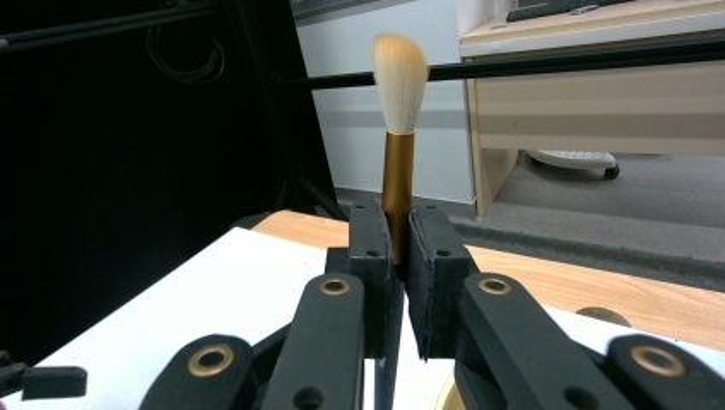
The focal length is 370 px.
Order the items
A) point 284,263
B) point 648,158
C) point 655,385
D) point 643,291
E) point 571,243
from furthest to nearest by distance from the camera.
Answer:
point 648,158 > point 571,243 > point 284,263 > point 643,291 > point 655,385

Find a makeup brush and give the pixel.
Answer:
(397,110)

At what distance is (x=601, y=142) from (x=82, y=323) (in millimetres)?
1789

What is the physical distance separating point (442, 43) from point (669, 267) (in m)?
1.034

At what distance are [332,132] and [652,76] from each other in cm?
119.6

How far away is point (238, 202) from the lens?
1621 millimetres

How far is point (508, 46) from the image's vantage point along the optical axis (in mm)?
1163

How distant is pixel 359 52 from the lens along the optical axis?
1476 mm

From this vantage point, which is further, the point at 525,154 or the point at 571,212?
the point at 525,154

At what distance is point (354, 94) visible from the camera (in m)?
1.589

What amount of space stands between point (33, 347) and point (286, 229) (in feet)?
3.342

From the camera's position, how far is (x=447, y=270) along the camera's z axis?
77mm

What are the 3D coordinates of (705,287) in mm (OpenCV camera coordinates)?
(991, 241, 1066)

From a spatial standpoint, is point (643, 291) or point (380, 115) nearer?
point (643, 291)

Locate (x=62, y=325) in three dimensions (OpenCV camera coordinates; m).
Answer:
(-0.924, 0.373, 1.138)

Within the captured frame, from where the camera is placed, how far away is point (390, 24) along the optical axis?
4.467 feet

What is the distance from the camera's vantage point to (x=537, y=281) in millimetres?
423

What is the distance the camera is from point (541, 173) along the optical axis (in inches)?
71.04
